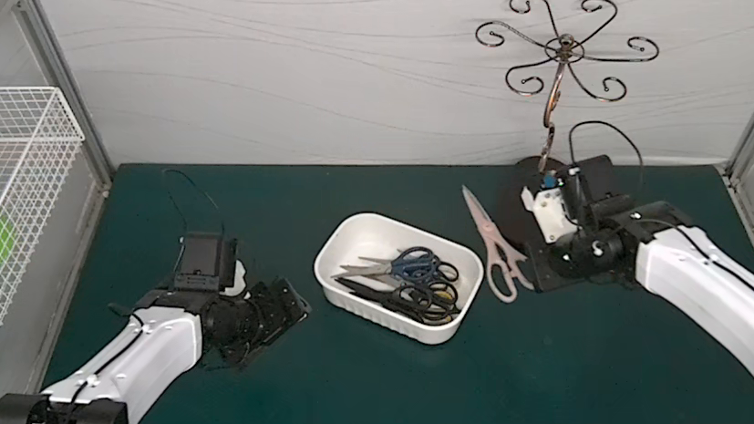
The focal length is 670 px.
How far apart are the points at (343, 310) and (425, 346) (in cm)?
14.0
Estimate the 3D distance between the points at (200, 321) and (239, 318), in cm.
13.3
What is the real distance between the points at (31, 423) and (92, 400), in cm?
5.4
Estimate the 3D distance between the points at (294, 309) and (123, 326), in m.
0.261
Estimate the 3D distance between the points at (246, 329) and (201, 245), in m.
0.123
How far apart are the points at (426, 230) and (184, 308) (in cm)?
49.6
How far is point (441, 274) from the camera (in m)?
1.066
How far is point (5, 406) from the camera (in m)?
0.476
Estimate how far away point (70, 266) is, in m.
1.168
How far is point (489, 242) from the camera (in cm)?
95.1
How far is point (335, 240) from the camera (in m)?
1.060
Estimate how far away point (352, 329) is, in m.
1.013
